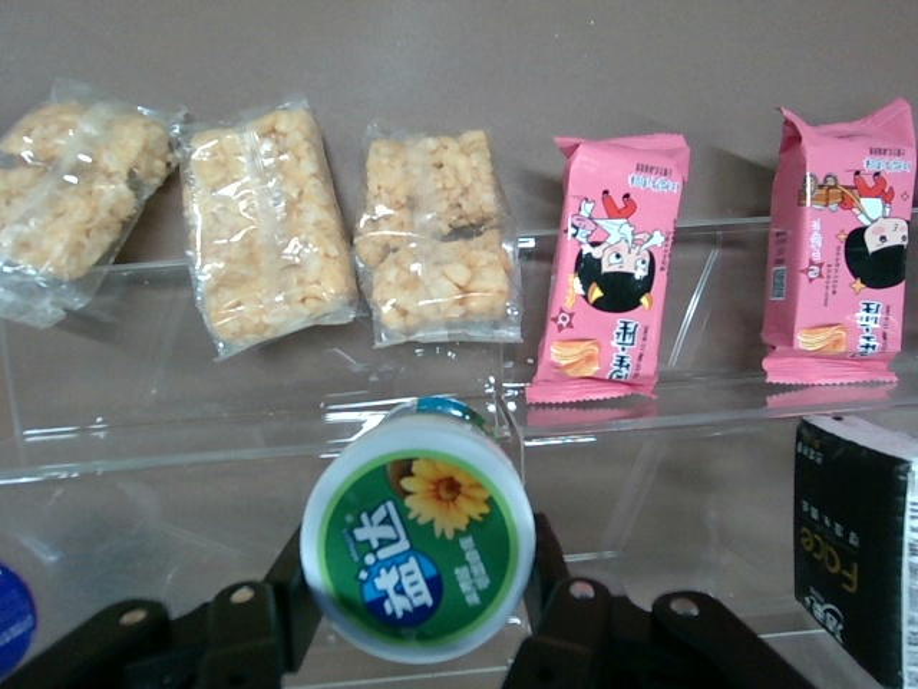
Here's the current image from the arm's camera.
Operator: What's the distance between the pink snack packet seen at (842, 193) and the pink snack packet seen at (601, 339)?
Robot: 11.8 cm.
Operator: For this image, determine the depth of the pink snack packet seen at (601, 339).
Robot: 22.9 cm.
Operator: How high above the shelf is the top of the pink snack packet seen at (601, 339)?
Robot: 6.6 cm.
